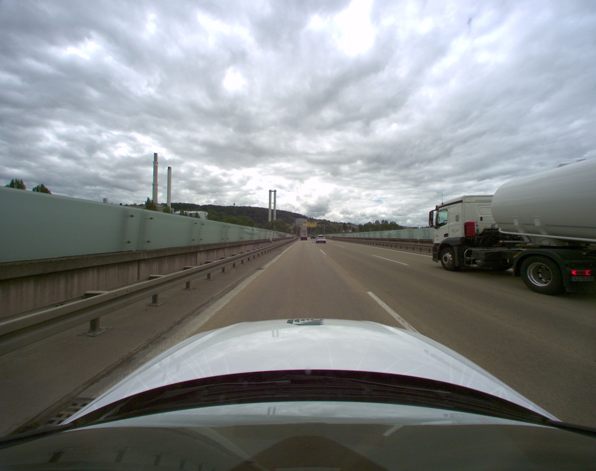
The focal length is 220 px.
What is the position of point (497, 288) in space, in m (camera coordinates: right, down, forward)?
(5.43, 1.49, 6.20)

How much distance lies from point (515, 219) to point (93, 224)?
424 inches

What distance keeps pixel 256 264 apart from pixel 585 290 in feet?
36.0

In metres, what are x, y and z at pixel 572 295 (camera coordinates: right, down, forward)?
(6.13, 1.37, 5.06)

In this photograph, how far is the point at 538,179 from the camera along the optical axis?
6162mm

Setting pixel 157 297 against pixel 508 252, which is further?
pixel 508 252

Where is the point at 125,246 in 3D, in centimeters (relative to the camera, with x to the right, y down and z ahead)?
(-400, 27, 506)

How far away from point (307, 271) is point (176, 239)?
501 cm

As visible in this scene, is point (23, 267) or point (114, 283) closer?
point (23, 267)

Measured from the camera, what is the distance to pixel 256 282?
740cm

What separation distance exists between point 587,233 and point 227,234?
12411 millimetres

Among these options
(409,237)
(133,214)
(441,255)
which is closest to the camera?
(133,214)

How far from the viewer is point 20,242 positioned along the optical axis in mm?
3208

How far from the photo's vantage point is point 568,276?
5274mm

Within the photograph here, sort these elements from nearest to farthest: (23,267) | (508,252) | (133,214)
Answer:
(23,267) → (133,214) → (508,252)

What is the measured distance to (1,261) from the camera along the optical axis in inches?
118

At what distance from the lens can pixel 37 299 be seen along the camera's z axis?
11.2 feet

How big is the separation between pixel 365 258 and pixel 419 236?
9660mm

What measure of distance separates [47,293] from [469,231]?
11342 millimetres

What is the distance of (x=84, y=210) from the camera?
4064mm

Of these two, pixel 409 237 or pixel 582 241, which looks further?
pixel 409 237

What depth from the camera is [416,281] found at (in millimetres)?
7226

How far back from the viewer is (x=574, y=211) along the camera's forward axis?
5.19 metres
